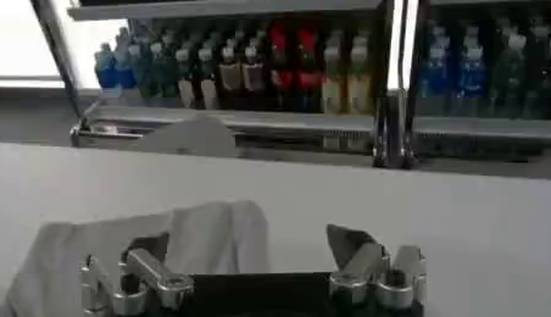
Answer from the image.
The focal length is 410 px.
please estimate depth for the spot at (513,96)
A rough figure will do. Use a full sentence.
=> The camera's distance to the spot at (513,96) comes out to 101 centimetres.
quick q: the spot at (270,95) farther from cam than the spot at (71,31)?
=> No
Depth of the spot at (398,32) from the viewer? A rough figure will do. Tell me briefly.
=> The spot at (398,32) is at a depth of 91 centimetres.
